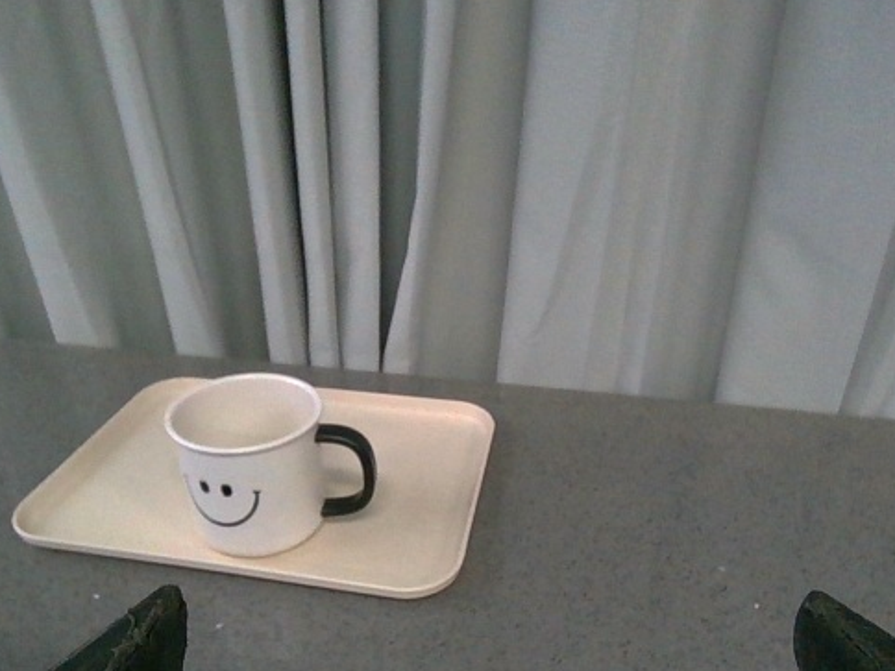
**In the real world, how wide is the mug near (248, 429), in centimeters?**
approximately 10.8 cm

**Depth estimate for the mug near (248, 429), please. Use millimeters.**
approximately 495 mm

